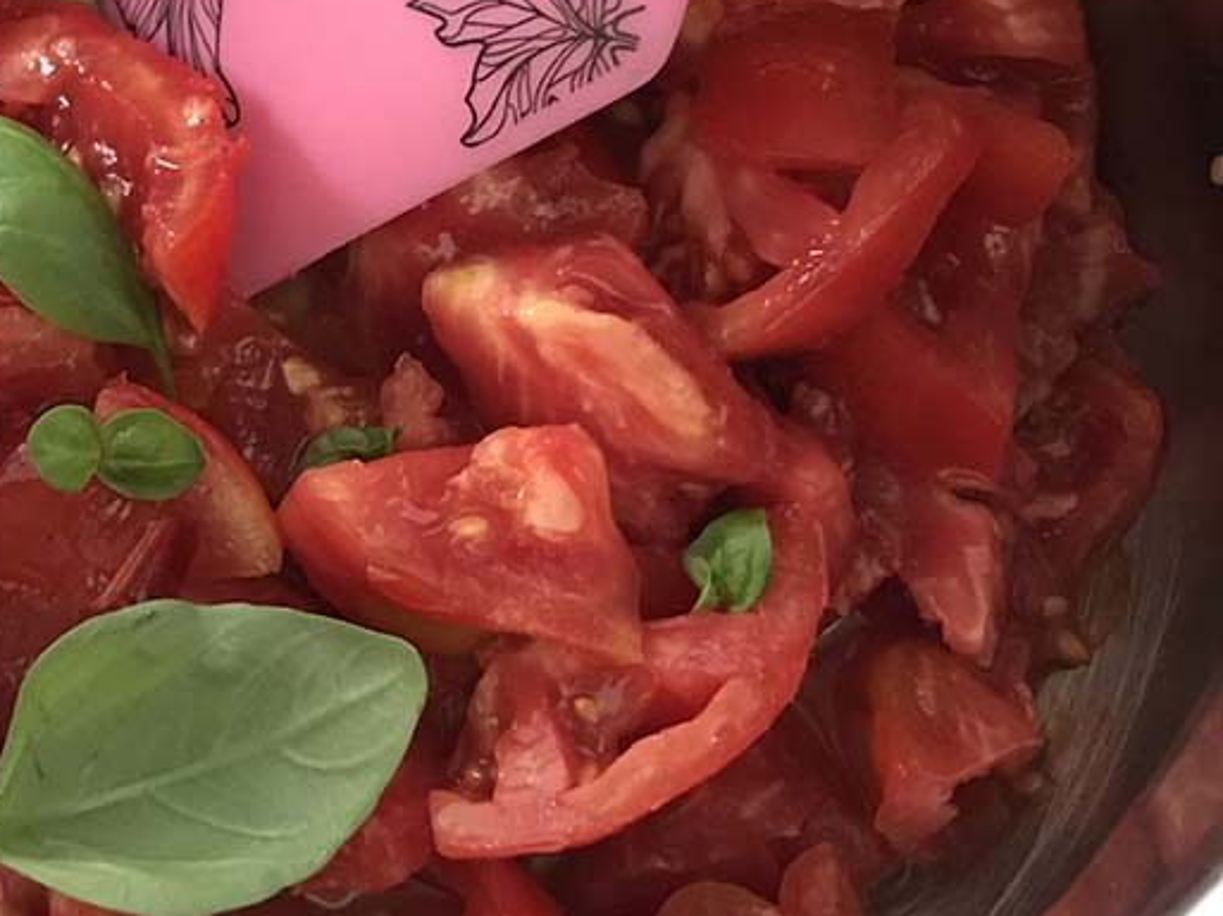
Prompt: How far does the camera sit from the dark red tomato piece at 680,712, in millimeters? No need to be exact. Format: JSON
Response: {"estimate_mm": 341}

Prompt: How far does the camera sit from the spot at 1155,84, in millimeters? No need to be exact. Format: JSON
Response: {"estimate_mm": 397}

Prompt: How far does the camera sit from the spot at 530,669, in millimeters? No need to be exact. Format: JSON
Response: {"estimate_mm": 345}

